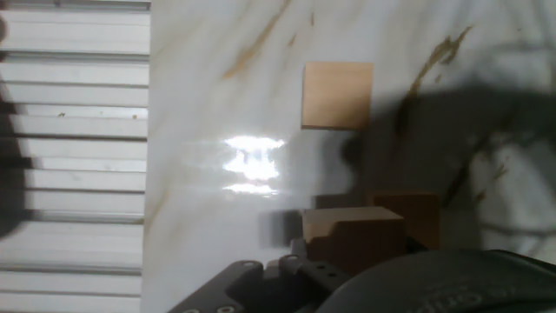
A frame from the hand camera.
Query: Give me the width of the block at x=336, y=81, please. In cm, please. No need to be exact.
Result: 5 cm
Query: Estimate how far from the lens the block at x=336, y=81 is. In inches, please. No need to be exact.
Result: 11 in
